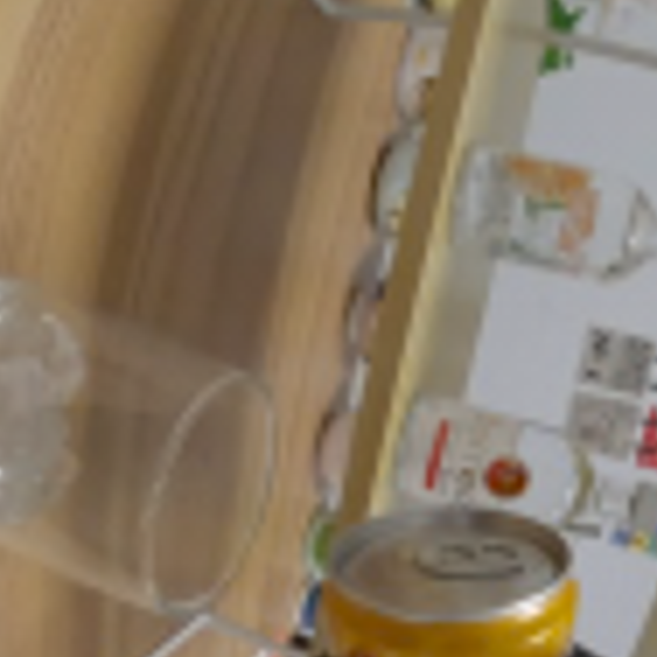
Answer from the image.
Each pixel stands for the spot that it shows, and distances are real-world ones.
est. distance the point at <318, 297> to the point at <387, 199> = 13 cm.
the point at <583, 499> z-depth = 19 cm.
the point at <555, 206> depth estimate = 18 cm.
the point at <646, 241> z-depth = 18 cm.
the point at <387, 199> distance to camera = 60 cm.
depth order the point at <450, 87> vs the point at <318, 297> - farther = The point at <318, 297>.
